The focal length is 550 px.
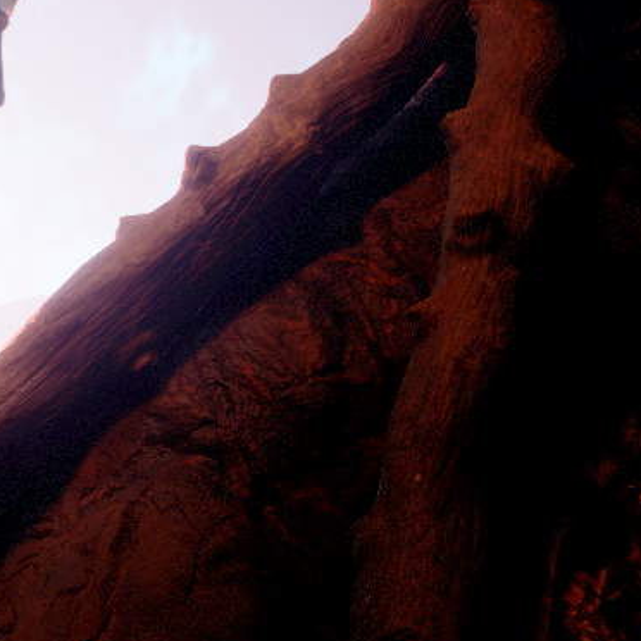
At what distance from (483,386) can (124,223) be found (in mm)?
1394

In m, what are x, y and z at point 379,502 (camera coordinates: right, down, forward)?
(0.18, 0.57, 1.72)

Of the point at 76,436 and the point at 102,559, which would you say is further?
the point at 76,436

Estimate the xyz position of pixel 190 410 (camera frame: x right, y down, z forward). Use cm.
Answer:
(-48, 34, 196)

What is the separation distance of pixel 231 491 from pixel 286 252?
42.0 inches

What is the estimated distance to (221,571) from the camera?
175cm

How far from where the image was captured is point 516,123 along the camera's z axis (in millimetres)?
2168

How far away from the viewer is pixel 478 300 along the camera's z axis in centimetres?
183

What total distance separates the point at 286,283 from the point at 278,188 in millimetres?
381

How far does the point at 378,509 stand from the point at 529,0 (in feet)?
6.90

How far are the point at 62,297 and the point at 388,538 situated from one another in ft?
4.32

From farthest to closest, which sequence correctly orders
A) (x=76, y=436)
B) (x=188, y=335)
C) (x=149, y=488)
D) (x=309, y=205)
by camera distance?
(x=309, y=205) > (x=188, y=335) > (x=76, y=436) > (x=149, y=488)

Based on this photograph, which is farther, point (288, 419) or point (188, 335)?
point (188, 335)

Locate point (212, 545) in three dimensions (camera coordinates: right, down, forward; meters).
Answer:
(-0.36, 0.76, 1.77)

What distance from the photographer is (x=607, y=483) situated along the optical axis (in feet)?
7.38

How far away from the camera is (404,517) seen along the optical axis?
1610 millimetres

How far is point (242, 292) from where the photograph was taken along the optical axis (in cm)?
228

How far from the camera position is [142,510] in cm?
180

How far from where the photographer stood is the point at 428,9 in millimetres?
2600

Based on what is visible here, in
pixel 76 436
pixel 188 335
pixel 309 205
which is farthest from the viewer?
pixel 309 205

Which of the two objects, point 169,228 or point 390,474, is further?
point 169,228

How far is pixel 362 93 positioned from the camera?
2.43 meters

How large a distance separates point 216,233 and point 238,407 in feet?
2.16
